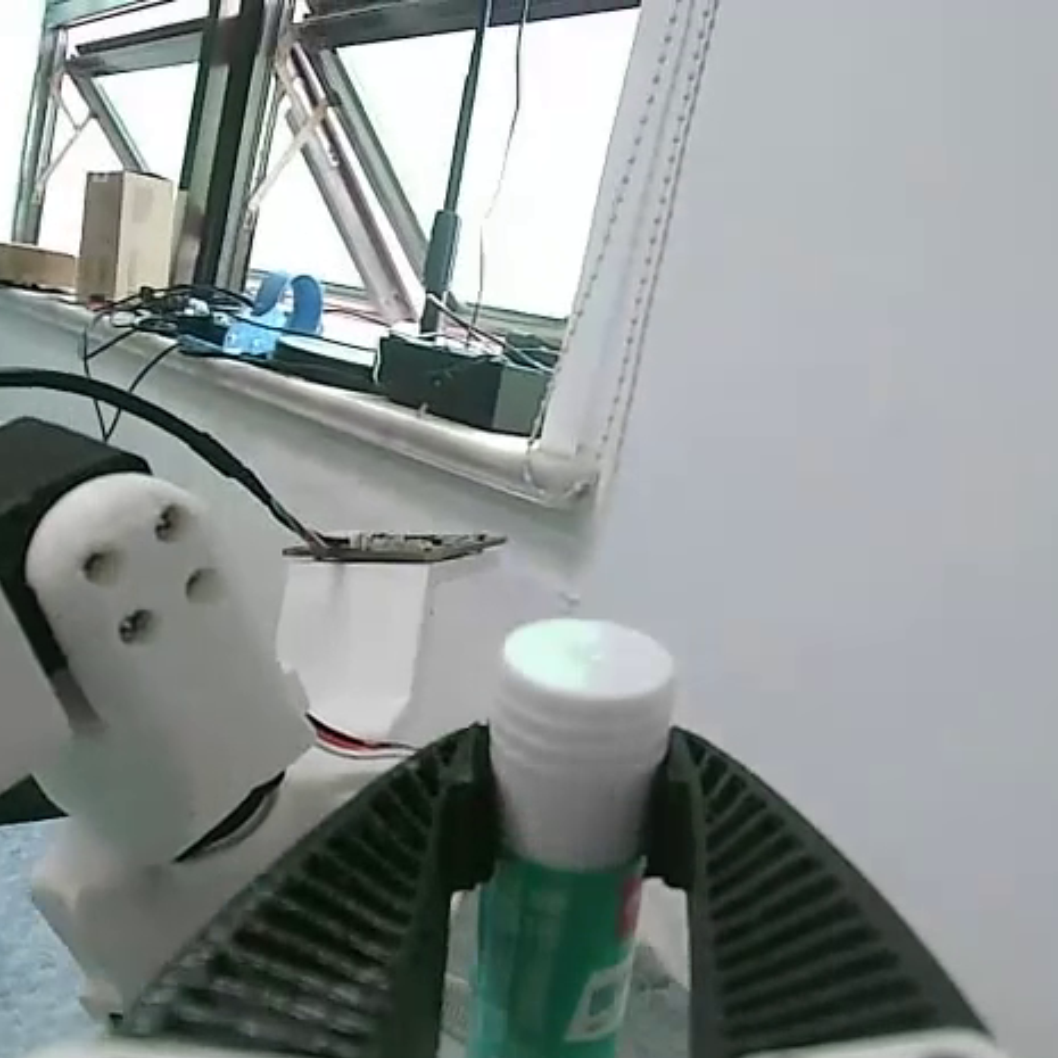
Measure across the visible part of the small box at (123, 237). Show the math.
Real size ≈ 11.9 cm
Endpoints: (82, 235), (175, 240)
Size in pixels = √((175 - 82)² + (240 - 235)²) = 93 px
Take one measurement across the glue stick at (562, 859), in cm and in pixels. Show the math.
Real size ≈ 1.7 cm
Endpoints: (502, 852), (641, 870)
Size in pixels = √((641 - 502)² + (870 - 852)²) = 140 px
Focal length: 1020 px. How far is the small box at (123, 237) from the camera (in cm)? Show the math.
Distance = focal length · real size / size in pixels = 1020 · 11.9 / 93 = 130.5 cm
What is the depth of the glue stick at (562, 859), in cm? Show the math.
Distance = focal length · real size / size in pixels = 1020 · 1.7 / 140 = 12.4 cm
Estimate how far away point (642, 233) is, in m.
0.664
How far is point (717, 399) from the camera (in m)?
0.613
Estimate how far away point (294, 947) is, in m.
0.087
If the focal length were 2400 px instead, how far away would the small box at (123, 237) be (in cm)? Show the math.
Distance = focal length · real size / size in pixels = 2400 · 11.9 / 93 = 307.1 cm
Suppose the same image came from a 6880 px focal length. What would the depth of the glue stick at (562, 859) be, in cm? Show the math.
Distance = focal length · real size / size in pixels = 6880 · 1.7 / 140 = 83.5 cm
